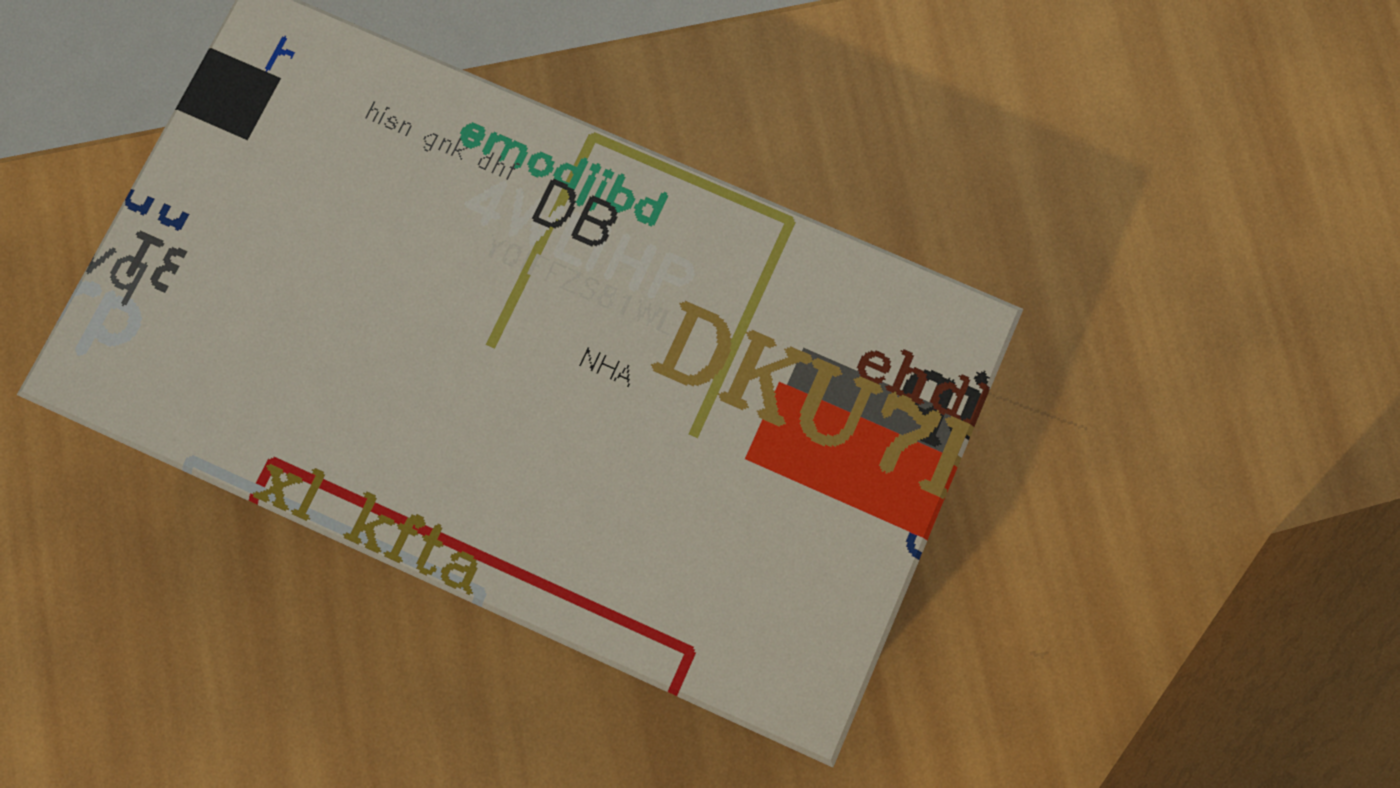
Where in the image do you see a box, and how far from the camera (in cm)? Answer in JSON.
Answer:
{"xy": [532, 366], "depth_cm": 20.9}

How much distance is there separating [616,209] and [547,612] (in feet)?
0.194

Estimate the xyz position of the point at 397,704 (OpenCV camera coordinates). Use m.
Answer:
(-0.056, 0.057, 0.268)

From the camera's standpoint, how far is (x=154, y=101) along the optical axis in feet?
3.166

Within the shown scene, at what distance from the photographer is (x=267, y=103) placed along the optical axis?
0.217 m

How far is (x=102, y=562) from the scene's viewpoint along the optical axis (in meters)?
0.273

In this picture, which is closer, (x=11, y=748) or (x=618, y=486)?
(x=618, y=486)

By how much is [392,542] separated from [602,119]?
118mm

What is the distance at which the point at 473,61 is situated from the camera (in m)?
0.972

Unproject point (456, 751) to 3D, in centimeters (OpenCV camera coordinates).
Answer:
(-4.4, 6.5, 26.6)

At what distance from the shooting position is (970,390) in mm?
209

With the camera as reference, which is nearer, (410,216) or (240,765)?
(410,216)

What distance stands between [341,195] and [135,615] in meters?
0.104

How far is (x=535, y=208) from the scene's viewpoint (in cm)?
21.4

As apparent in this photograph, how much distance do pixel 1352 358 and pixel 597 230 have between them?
158 millimetres

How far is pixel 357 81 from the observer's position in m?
0.218

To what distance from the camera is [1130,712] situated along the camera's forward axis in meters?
0.269
